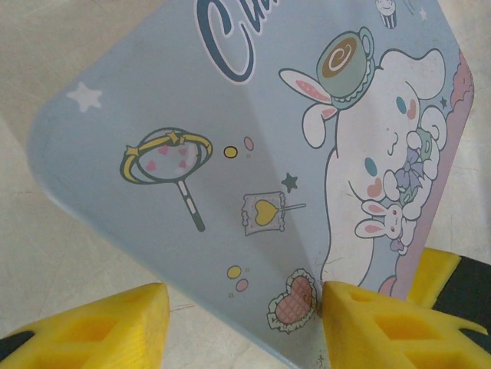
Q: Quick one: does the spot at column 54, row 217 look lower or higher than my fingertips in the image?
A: higher
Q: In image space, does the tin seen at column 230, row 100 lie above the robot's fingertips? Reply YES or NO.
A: YES
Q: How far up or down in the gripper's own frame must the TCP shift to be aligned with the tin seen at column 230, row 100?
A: up: 5.6cm
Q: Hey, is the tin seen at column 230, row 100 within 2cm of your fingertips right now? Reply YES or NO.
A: NO
